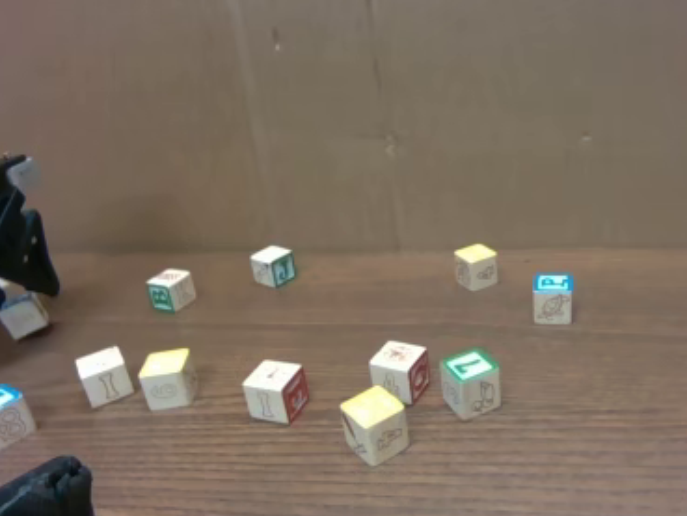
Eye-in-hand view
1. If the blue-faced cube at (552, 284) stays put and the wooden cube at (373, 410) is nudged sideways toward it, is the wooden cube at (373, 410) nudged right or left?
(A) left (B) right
(B) right
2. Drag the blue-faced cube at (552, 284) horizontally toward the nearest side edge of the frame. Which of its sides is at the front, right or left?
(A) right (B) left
(A) right
